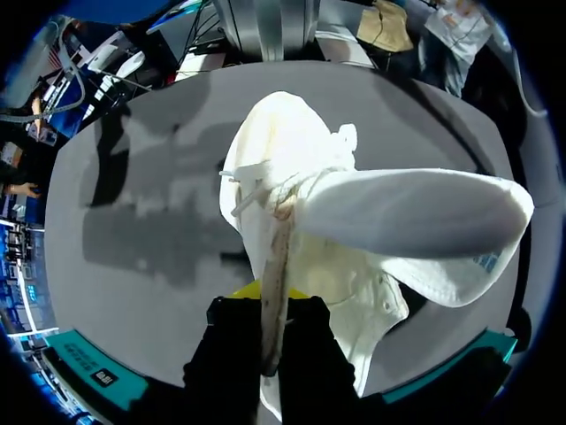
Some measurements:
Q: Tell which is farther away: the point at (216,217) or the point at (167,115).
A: The point at (167,115) is the farther one.
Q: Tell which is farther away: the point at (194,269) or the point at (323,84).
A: The point at (323,84) is the farther one.
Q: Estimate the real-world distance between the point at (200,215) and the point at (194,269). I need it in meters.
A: roughly 0.070 m
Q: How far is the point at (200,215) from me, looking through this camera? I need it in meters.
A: Roughly 0.227 m from the viewpoint.
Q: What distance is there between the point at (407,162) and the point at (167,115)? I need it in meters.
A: Just about 0.403 m.
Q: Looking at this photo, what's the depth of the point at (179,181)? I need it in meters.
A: Looks like 0.236 m.
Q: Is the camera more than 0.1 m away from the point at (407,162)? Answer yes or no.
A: yes
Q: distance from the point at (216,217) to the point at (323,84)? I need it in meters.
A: The distance is about 0.266 m.
